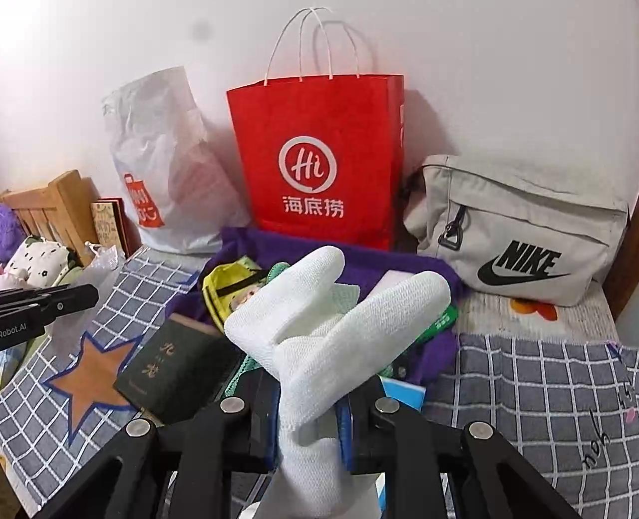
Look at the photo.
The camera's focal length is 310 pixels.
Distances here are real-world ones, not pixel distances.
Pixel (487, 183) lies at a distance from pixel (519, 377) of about 0.242 meters.
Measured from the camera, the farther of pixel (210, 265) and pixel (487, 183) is pixel (210, 265).
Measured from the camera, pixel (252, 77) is 0.464 meters away.
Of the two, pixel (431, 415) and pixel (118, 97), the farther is pixel (118, 97).
